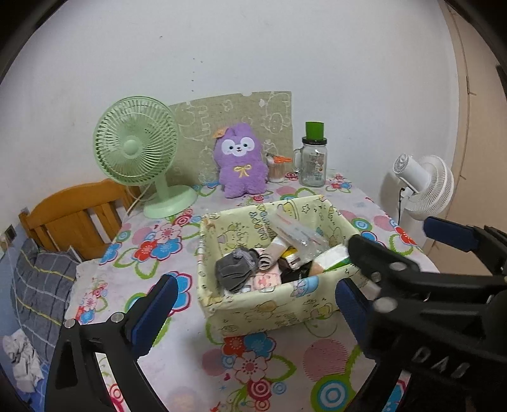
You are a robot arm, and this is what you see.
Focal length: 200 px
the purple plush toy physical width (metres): 0.122
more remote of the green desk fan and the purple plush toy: purple plush toy
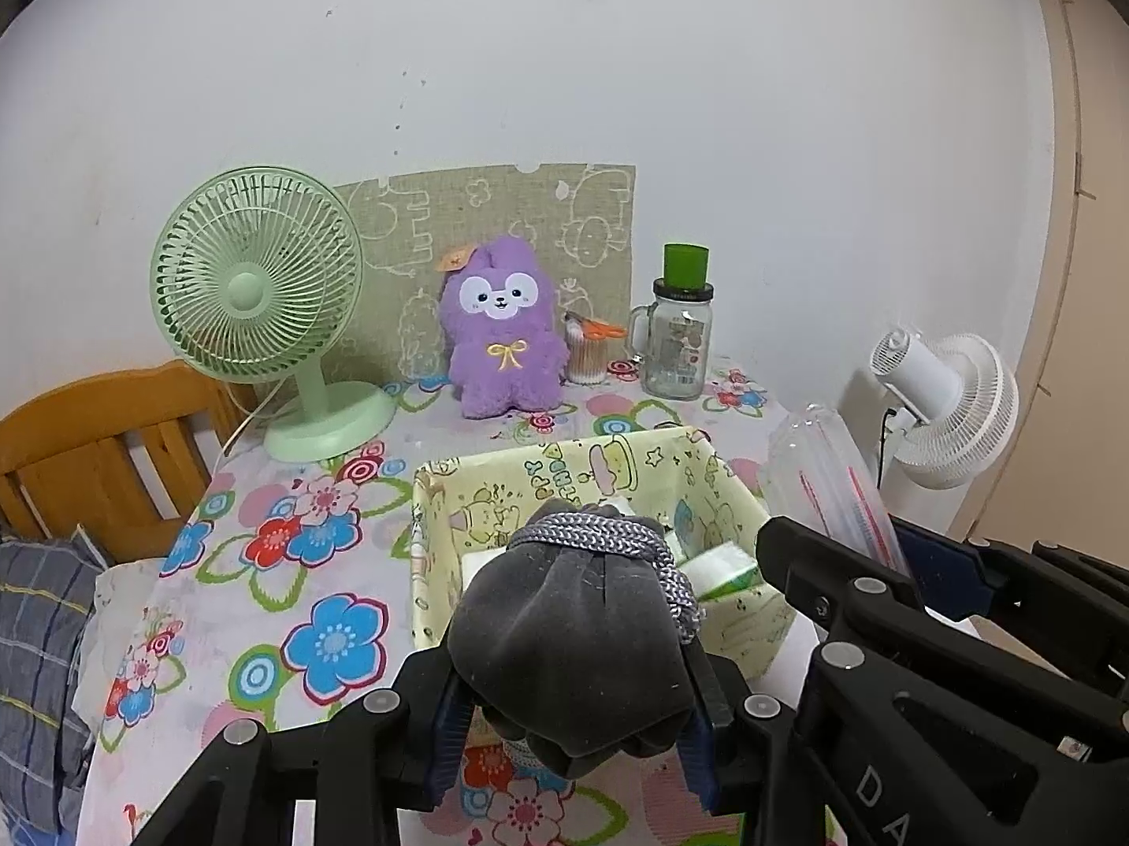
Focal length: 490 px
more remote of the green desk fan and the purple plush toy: purple plush toy
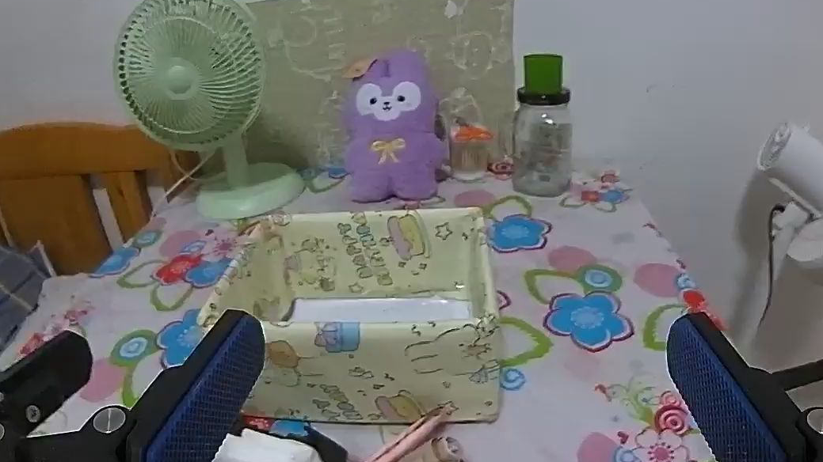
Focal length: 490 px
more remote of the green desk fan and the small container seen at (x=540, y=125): small container
